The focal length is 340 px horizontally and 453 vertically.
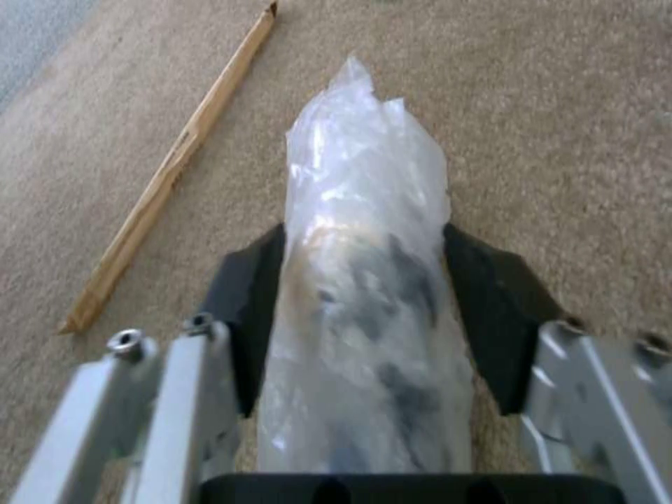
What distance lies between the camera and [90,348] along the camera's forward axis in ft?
0.690

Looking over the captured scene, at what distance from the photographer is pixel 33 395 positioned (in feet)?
0.699

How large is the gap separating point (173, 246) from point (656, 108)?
0.259 meters

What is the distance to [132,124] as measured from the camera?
32.0 cm

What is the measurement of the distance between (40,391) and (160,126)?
175mm

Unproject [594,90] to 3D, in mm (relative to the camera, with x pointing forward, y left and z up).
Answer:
(155, -122, 57)

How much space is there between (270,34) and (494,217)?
9.06 inches

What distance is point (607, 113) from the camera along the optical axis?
0.485 feet

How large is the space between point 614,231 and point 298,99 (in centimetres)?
18.9

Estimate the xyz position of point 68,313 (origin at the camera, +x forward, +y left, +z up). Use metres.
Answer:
(0.213, 0.169, -0.029)

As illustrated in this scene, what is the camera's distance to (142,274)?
0.728ft

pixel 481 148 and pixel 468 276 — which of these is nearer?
pixel 468 276

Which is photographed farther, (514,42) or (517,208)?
(514,42)

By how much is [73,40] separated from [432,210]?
65.4cm

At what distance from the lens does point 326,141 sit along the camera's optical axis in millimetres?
136

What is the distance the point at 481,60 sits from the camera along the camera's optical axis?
189 millimetres

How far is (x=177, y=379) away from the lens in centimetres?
6.5

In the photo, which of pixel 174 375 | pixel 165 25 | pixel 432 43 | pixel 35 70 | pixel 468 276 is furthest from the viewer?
pixel 35 70

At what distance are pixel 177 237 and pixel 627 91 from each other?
25.3 cm

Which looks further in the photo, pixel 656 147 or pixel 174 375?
pixel 656 147

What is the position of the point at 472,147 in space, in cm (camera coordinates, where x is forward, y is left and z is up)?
(16.7, -6.9, 4.0)

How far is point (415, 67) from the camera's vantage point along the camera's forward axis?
20.6 centimetres

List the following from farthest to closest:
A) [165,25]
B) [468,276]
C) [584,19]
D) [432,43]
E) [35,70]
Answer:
1. [35,70]
2. [165,25]
3. [432,43]
4. [584,19]
5. [468,276]
